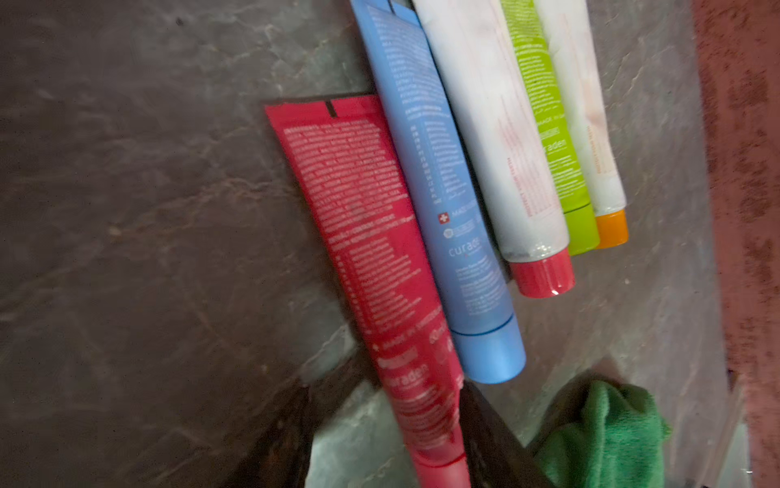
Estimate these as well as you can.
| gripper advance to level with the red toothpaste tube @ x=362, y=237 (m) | 0.022 |
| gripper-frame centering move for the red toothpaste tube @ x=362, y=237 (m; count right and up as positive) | [-0.009, 0.047] |
